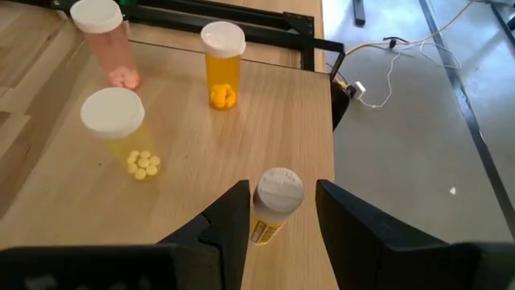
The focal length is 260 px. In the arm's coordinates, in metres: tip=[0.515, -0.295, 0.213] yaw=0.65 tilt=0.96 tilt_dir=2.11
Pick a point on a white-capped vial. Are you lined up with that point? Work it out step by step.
White-capped vial: at (273, 206)
Where the gripper would land if lowered straight down: (287, 189)
Gap right in the image ≈ -0.006 m
Gap up in the image ≈ -0.008 m
Image right, in the arm's axes = (cos(yaw), sin(yaw)) = (cos(0.65), sin(0.65)) = (0.796, 0.605)
Image up, in the arm's axes = (-sin(yaw), cos(yaw)) = (-0.605, 0.796)
Move = gap right × image right + gap up × image up = -0.006 × (0.796, 0.605) + (-0.008) × (-0.605, 0.796) = (0.000, -0.010) m
New position = tip + move = (0.515, -0.295) + (0.000, -0.010) = (0.515, -0.305) m
Distance to move = √(0.000² + (-0.010)²) = 0.010 m
Lined up (within 0.02 m)? 0.010 < 0.02, so yes
